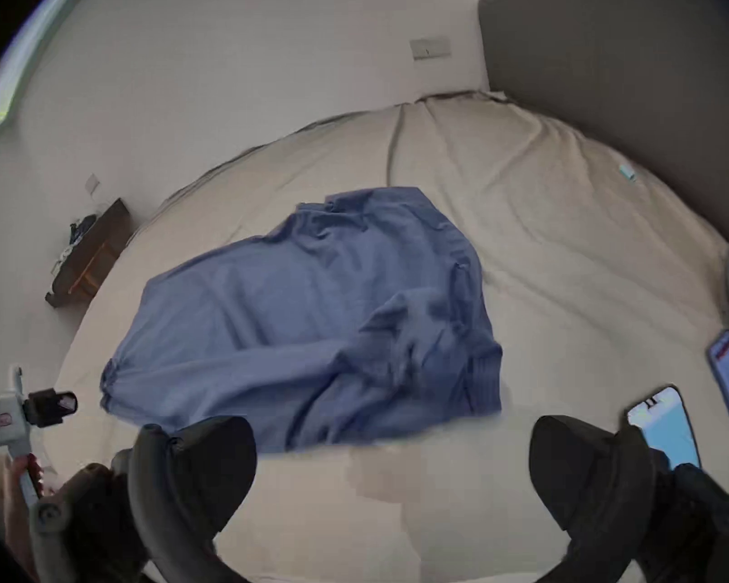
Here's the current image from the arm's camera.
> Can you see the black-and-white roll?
No
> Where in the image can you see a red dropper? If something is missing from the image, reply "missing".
missing
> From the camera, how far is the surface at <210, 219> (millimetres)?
Roughly 631 millimeters from the viewpoint.
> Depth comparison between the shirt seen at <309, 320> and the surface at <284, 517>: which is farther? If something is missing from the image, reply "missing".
Farther: the shirt seen at <309, 320>
